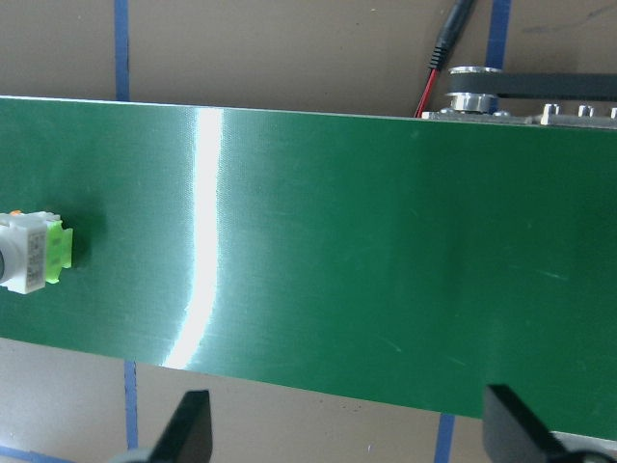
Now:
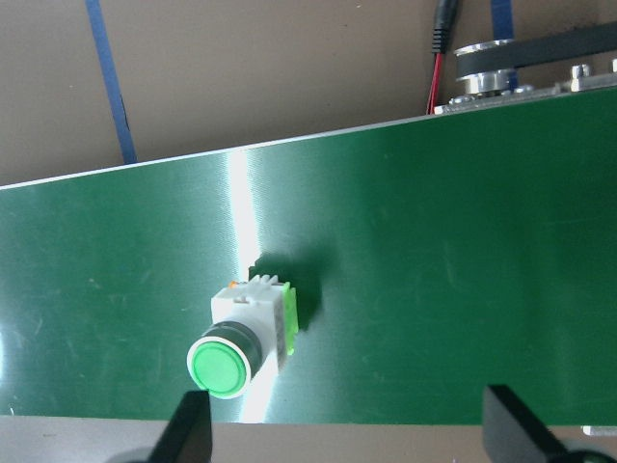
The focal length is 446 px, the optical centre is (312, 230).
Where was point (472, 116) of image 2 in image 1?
[453, 126]
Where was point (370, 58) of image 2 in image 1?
[373, 59]
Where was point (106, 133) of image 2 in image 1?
[104, 70]
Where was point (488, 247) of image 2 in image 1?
[442, 246]
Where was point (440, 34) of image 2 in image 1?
[439, 52]
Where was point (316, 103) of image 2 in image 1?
[314, 89]
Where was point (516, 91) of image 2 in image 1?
[494, 114]
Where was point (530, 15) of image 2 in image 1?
[520, 55]
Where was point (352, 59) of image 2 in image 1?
[356, 56]
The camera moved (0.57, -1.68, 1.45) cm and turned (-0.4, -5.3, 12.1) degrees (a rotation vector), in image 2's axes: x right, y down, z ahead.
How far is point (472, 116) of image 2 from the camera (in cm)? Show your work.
Match in image 1: (453, 126)
Lens distortion: small
Without the rotation = (453, 126) rotated by (0.4, 5.3, -12.1) degrees = (473, 87)
Disparity in y = 87 − 116 = -29 px
Pixels from centre = 87 − 230 = -143 px
Depth = (focal length × move down − pixels from centre × move ahead) / disparity = (446 × (-1.68) − (-143) × 1.45) / (-29) = (-749.28 − (-207.35)) / (-29) = -541.93 / (-29) = 18.7 cm
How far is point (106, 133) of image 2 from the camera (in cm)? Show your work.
Match in image 1: (104, 70)
Lens distortion: small
Without the rotation = (104, 70) rotated by (0.4, 5.3, -12.1) degrees = (124, 114)
Disparity in y = 114 − 133 = -19 px
Pixels from centre = 114 − 230 = -116 px
Depth = (focal length × move down − pixels from centre × move ahead) / disparity = (446 × (-1.68) − (-116) × 1.45) / (-19) = (-749.28 − (-168.2)) / (-19) = -581.08 / (-19) = 30.6 cm
